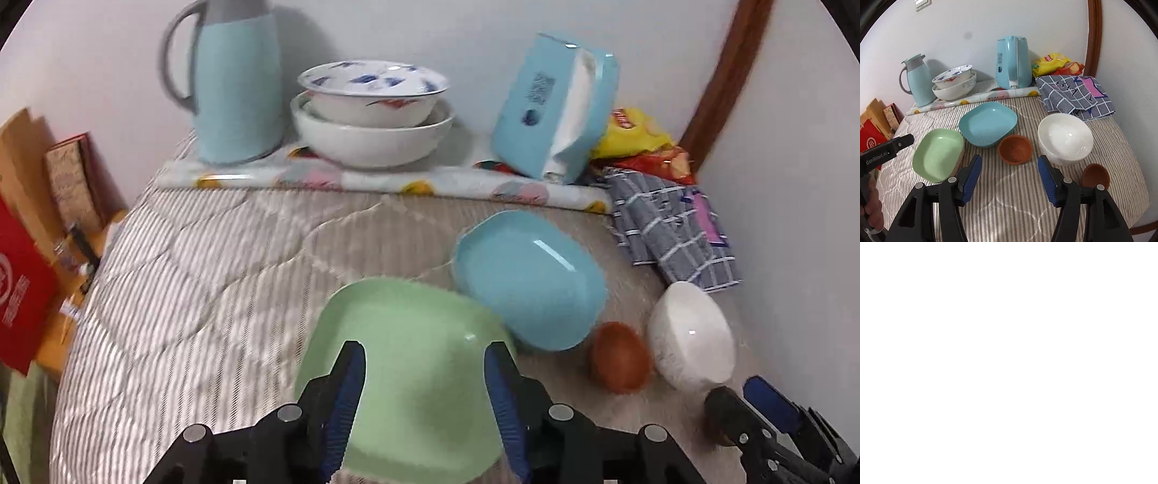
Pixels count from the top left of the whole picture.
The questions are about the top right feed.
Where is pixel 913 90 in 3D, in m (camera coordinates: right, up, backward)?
(-0.420, 0.144, -0.386)

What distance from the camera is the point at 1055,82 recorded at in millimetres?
361

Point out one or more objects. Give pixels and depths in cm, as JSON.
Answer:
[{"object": "brown spoon", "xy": [1096, 176], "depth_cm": 17.5}, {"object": "folded checked cloth", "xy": [1075, 94], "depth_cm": 34.5}, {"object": "light-blue thermos jug", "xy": [916, 80], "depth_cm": 37.0}, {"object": "small brown bowl", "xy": [1015, 149], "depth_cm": 26.0}, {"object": "blue electric kettle", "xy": [1012, 63], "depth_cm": 32.1}, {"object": "green square plate", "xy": [938, 155], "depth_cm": 25.8}]

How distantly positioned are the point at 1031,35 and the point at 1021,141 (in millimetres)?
468

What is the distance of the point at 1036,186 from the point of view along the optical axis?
0.660 ft

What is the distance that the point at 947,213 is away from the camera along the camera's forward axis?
0.04 metres

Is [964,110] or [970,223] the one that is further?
[964,110]

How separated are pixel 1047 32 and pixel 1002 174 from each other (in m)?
0.58

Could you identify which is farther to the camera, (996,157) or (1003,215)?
(996,157)

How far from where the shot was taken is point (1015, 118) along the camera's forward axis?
0.992 feet

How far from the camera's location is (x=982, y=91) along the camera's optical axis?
0.47 metres

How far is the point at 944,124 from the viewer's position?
35.1 centimetres

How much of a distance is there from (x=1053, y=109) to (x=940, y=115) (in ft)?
1.30

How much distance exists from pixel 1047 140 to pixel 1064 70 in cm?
32.5

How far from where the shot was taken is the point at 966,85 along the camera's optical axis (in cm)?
39.0

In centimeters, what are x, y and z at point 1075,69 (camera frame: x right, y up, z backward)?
(25.2, 20.0, -36.8)

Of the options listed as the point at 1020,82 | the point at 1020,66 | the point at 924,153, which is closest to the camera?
the point at 924,153

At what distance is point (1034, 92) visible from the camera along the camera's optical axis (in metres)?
0.40
